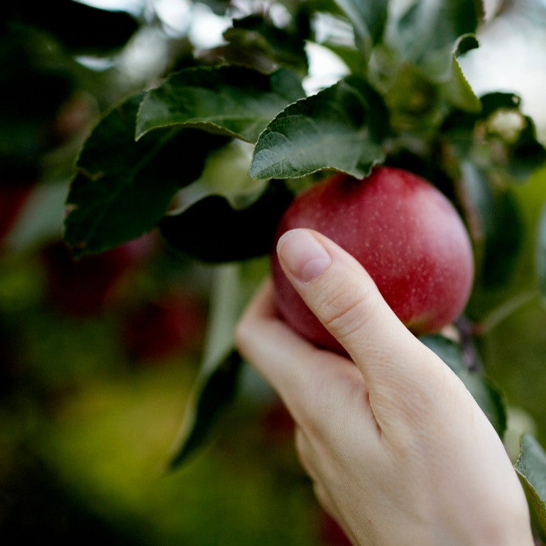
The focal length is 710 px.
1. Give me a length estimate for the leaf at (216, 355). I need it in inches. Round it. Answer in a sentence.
The longest measurement of the leaf at (216, 355) is around 3 inches.
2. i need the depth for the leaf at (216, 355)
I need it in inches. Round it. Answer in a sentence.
The camera is separated from the leaf at (216, 355) by 10 inches.
